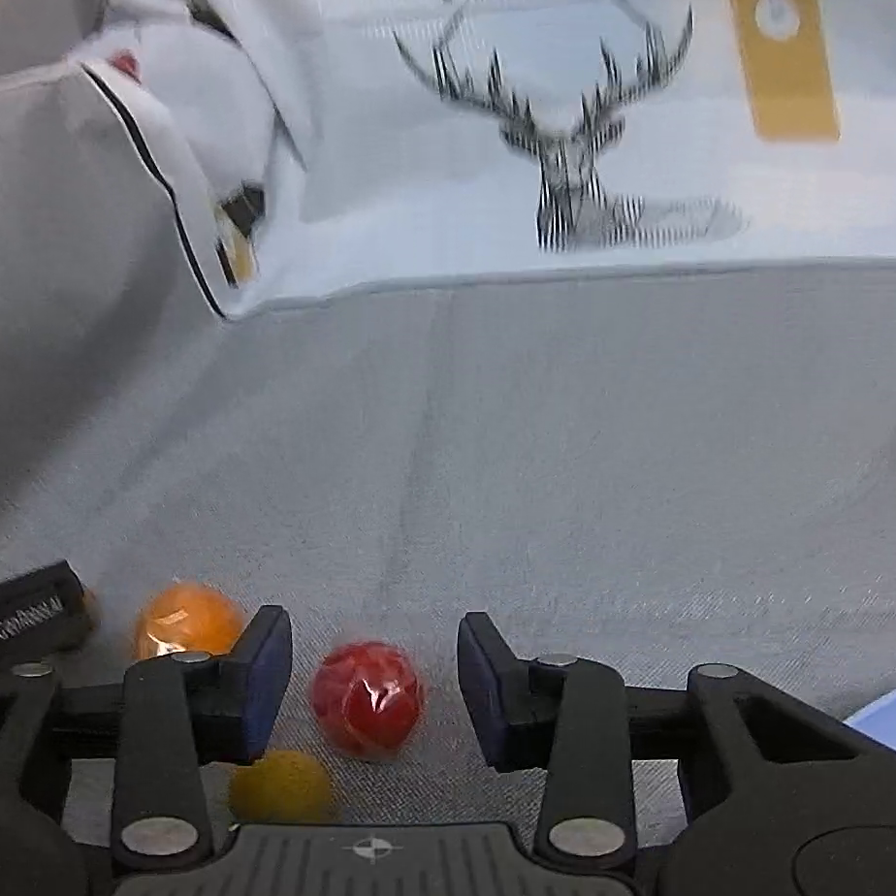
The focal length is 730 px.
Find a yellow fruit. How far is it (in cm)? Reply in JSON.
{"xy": [281, 786], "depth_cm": 17.1}
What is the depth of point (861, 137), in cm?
35.4
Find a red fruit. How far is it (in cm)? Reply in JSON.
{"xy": [366, 701], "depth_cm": 18.1}
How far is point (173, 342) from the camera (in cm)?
37.7
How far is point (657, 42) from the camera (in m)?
0.381
